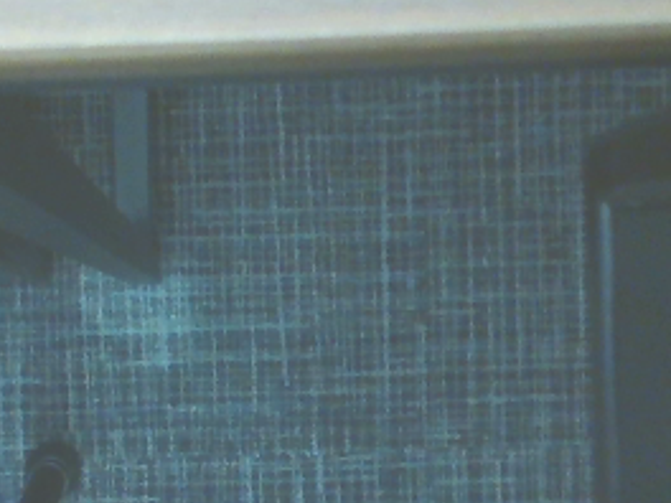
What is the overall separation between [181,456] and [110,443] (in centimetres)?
4.3

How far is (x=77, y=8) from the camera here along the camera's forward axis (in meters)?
0.14

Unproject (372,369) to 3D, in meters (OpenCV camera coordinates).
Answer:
(0.022, 0.069, 0.905)

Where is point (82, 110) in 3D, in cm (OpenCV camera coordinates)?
(-14.8, -8.3, 89.9)

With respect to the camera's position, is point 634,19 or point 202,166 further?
point 202,166

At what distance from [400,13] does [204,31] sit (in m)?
0.02

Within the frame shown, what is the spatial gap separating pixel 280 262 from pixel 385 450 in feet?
0.41

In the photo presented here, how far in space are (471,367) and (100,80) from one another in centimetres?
77.0

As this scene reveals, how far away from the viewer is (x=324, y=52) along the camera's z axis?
0.470 ft

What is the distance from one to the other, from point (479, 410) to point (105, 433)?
0.719 ft

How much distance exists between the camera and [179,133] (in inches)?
36.00

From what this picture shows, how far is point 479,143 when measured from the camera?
3.013ft

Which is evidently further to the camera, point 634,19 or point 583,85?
point 583,85

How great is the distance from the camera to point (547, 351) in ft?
2.97

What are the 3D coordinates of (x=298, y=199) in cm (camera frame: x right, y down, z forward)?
(-2.2, -3.1, 91.4)

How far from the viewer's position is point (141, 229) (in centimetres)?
88.6

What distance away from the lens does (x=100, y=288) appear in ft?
2.98

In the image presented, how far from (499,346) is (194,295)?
0.18 meters

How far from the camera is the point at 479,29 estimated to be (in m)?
0.14

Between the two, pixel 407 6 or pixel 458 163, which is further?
pixel 458 163

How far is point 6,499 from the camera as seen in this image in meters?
0.90
